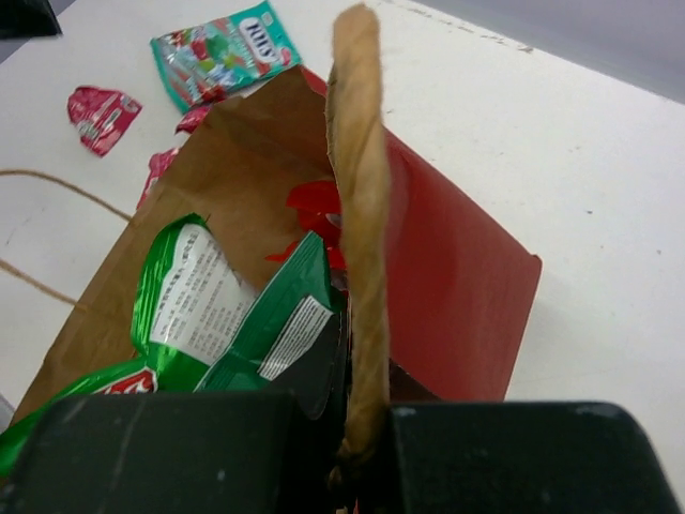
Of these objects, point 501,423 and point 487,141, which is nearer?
point 501,423

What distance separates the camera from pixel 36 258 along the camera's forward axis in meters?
0.492

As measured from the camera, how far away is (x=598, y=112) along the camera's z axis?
487 mm

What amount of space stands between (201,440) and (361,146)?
4.3 centimetres

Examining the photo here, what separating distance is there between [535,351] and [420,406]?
1.334 feet

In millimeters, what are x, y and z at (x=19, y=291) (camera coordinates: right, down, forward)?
(-381, 32, 478)

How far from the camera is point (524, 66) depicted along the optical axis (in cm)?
52.2

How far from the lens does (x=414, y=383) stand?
8.9 cm

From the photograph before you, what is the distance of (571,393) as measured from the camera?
15.00 inches

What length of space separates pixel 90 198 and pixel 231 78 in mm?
231

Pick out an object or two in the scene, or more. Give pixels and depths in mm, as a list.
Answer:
- teal pouch (225, 48): 549 mm

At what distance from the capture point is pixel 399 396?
80 millimetres

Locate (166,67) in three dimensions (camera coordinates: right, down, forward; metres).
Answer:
(-0.243, -0.258, 0.549)

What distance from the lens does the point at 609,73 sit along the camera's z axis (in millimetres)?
507

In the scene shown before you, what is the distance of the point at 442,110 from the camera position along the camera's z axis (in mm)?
510

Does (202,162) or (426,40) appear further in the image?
(426,40)

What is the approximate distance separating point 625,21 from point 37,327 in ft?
2.471
